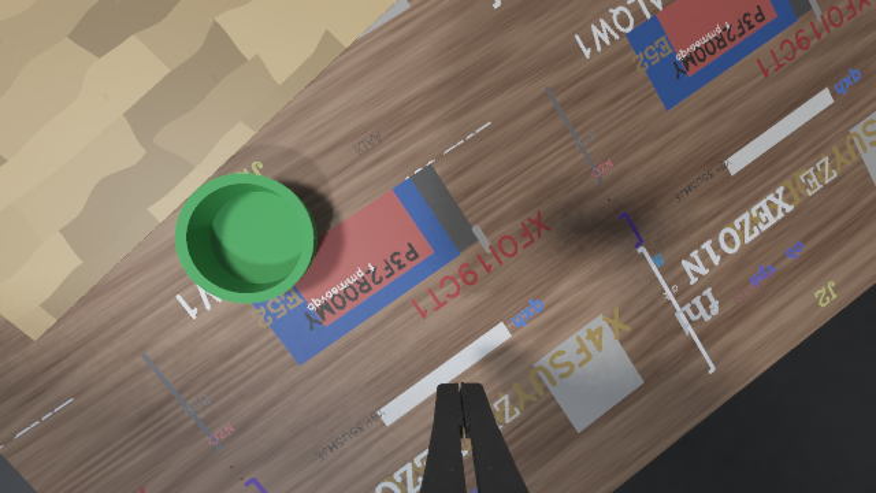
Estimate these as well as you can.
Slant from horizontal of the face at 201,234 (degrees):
82°
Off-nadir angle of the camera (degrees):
8°
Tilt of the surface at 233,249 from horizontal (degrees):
0°
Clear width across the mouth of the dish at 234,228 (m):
0.04 meters
